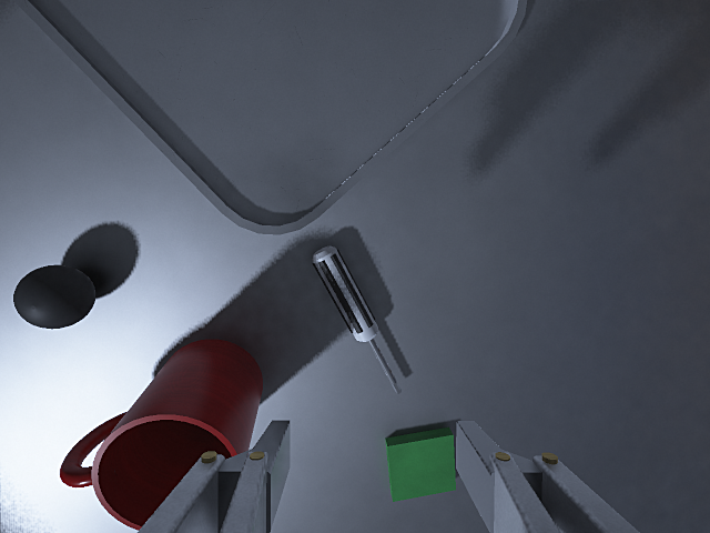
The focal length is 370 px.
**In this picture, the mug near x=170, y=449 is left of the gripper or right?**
Left.

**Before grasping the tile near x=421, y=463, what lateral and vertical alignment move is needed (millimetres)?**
49 mm to the right and 93 mm down.

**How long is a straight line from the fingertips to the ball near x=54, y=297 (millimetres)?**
201 mm.

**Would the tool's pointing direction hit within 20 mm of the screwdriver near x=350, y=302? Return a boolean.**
False

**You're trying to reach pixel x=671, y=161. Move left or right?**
Right.

